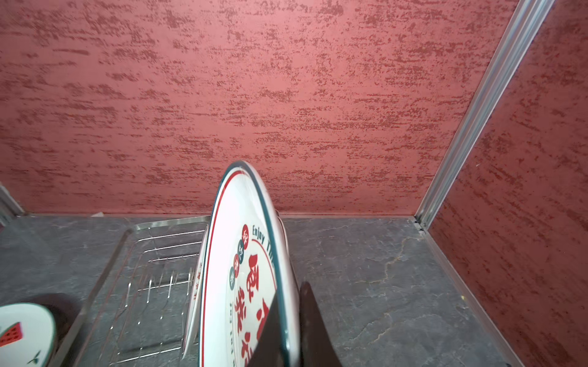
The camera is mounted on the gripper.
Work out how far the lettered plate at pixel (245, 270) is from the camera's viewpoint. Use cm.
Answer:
That's 16.2 centimeters.
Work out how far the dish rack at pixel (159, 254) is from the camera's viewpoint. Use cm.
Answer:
That's 49.4 centimeters.
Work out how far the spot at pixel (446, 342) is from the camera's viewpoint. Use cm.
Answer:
That's 37.7 centimeters.
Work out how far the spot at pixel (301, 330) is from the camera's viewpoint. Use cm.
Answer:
That's 6.7 centimeters.
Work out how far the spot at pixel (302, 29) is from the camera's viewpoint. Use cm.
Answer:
That's 38.0 centimeters.
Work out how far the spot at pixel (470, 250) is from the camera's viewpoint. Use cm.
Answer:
That's 50.9 centimeters.
